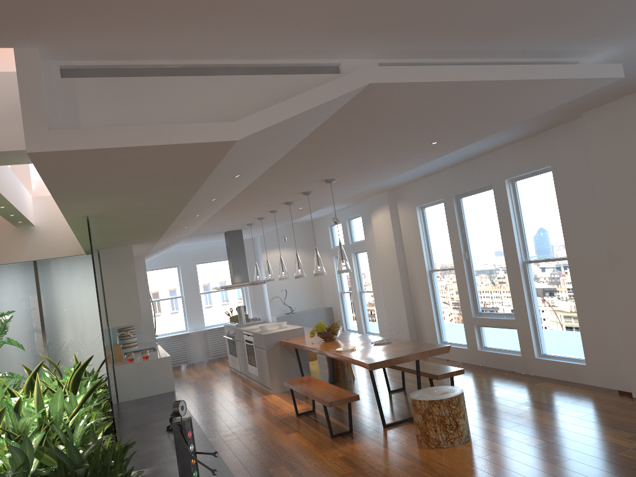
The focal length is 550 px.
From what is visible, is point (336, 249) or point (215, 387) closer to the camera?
point (215, 387)

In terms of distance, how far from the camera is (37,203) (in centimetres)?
715

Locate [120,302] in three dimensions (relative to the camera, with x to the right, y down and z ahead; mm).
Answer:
(-2452, 797, 6826)

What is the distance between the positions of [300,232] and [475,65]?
9.63m

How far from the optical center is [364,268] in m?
10.7

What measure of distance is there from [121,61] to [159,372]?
5146 mm

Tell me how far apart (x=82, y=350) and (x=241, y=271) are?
327cm

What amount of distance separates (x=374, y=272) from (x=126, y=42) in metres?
8.07

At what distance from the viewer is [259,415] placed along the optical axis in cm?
654

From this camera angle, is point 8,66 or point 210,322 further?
point 210,322

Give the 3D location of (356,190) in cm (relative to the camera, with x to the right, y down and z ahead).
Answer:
(49, -61, 702)

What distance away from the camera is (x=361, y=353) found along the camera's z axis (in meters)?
5.58

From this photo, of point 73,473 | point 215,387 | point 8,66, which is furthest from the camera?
point 215,387

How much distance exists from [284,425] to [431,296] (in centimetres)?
343

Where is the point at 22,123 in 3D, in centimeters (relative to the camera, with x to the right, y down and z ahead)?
(-175, -68, 326)

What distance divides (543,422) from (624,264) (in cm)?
162

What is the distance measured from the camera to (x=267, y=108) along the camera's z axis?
8.60 ft

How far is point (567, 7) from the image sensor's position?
271 centimetres

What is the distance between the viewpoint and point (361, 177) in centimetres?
598

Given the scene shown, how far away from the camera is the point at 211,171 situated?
317cm

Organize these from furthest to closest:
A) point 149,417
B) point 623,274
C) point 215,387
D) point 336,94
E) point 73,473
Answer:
point 215,387 > point 149,417 > point 623,274 > point 73,473 > point 336,94

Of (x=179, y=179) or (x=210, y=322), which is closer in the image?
(x=179, y=179)

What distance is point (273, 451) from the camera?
5.15 m
